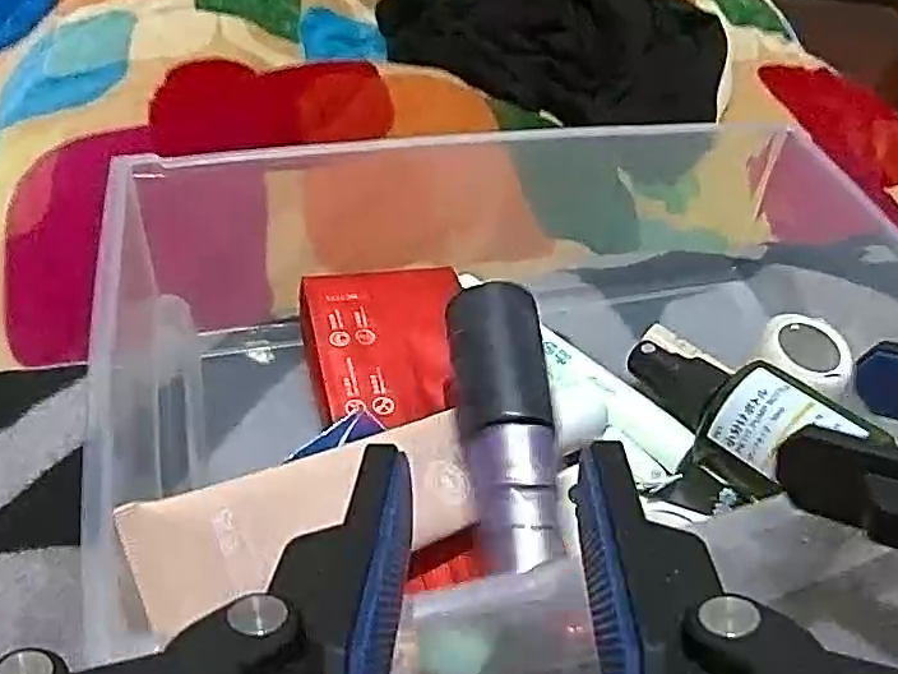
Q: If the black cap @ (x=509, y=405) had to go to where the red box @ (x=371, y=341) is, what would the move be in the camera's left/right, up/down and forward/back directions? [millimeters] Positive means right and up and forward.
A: (-43, +11, +52)
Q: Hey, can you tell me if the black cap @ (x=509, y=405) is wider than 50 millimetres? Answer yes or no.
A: no
